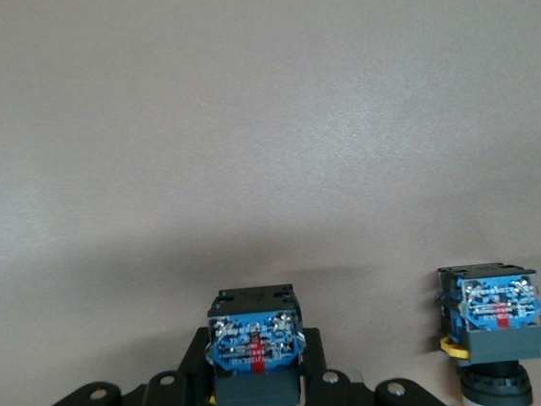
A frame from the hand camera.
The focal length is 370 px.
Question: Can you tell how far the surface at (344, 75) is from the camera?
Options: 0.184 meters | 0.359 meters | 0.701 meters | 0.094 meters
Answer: 0.184 meters

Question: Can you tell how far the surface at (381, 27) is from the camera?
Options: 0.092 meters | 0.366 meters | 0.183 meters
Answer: 0.183 meters

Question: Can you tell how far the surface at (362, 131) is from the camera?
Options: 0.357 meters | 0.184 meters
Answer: 0.184 meters

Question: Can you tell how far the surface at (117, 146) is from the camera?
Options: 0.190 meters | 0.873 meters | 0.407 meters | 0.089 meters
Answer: 0.190 meters

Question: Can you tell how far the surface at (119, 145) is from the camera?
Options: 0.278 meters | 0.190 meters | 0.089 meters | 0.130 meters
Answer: 0.190 meters

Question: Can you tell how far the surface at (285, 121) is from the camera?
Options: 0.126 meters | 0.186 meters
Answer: 0.186 meters

